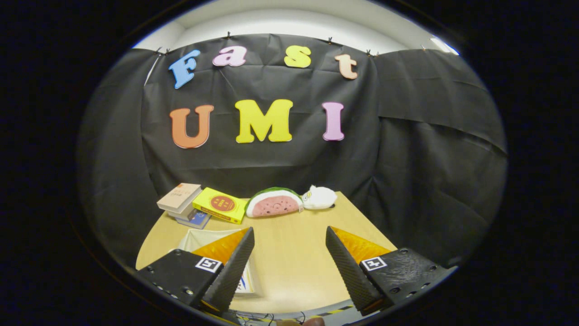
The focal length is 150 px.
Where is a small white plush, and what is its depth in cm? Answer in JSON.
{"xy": [319, 197], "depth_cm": 73.5}
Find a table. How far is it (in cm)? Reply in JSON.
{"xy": [289, 271], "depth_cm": 36.5}
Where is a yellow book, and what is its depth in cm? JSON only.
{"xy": [219, 205], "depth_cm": 62.6}
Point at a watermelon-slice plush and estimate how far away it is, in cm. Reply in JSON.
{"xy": [274, 203], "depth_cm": 68.3}
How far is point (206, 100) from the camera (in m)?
0.737
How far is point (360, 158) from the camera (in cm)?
104.2
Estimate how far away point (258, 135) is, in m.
0.877
